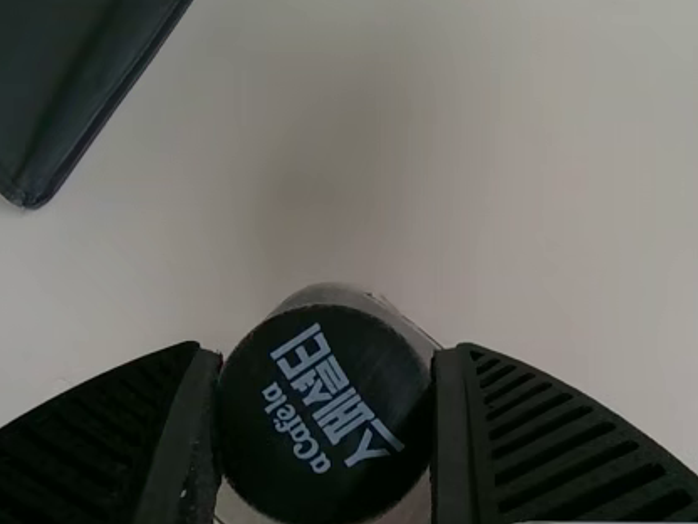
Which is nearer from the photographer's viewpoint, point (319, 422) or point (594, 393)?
point (319, 422)

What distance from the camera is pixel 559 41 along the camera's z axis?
0.332 metres

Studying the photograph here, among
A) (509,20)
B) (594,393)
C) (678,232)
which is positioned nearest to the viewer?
(594,393)

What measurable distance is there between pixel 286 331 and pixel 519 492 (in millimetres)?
51

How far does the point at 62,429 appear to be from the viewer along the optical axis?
0.098 metres

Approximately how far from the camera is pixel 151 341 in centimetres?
29.4

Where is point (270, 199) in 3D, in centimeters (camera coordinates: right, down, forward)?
(-3.7, -3.0, 31.6)

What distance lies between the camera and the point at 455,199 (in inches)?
12.00

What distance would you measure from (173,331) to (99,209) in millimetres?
77

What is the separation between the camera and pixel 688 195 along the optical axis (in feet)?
0.960

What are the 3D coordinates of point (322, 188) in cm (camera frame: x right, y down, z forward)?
(-1.2, -3.4, 31.4)

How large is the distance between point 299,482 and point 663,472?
0.059 metres

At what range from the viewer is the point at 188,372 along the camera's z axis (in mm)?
114

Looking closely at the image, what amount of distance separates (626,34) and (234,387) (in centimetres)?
29.9

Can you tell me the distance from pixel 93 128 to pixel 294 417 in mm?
271

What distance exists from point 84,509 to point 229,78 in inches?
11.54

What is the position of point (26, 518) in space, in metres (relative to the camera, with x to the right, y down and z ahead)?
(-0.040, 0.032, 0.081)

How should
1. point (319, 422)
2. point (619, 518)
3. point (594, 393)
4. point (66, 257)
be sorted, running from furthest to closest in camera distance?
point (66, 257)
point (594, 393)
point (319, 422)
point (619, 518)

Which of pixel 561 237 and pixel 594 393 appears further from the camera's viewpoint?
pixel 561 237

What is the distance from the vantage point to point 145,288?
12.00 inches

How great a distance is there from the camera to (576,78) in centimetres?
32.3

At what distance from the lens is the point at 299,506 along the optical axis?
0.113 m
